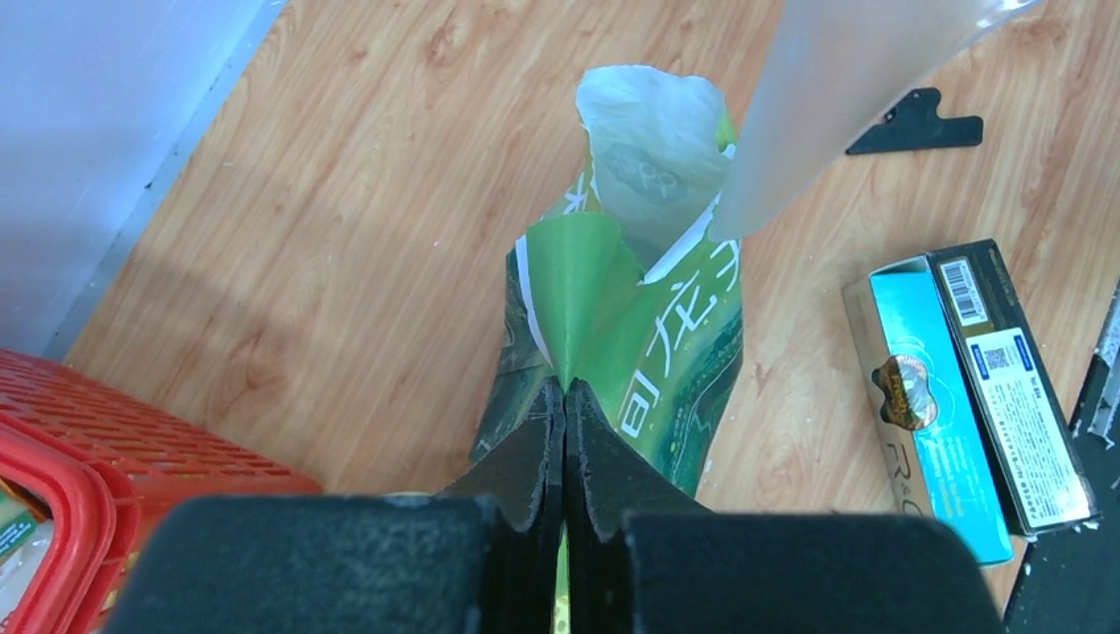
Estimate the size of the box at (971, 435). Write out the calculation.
Actual size: about 18.2 cm
Opposite edges: (906, 260), (1007, 531)
Size in the image = sqrt((1007 - 906)^2 + (531 - 260)^2) = 289 px
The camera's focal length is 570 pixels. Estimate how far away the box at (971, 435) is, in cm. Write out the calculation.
Depth = focal length * actual size / size in the image = 570 * 18.2 / 289 = 35.9 cm
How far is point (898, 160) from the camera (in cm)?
43.8
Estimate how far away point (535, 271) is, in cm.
14.4
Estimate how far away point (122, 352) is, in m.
0.45
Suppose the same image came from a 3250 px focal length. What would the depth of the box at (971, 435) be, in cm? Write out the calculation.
Depth = focal length * actual size / size in the image = 3250 * 18.2 / 289 = 204.7 cm
